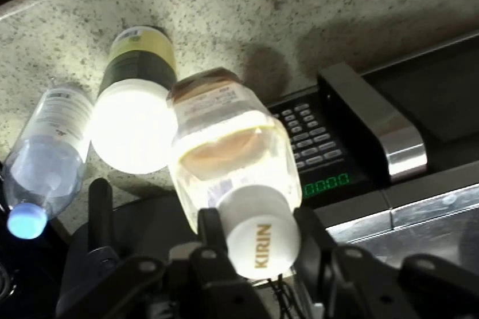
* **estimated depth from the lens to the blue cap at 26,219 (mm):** 374
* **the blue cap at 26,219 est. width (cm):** 3.2
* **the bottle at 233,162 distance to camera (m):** 0.192
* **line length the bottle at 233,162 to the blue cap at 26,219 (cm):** 24.6
